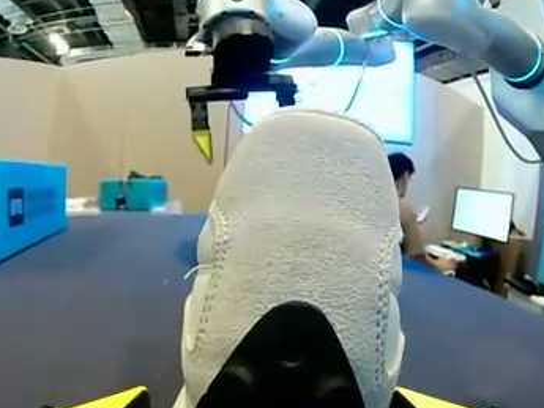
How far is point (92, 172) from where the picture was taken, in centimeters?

Close to 230.4 centimeters.

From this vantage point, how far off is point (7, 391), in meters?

Around 0.111 meters.

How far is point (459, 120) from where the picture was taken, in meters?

It's 2.573 meters away.

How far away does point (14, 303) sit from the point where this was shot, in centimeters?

Around 22.3 centimeters.

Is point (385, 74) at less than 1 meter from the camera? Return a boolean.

False

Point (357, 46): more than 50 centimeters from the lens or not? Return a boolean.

True

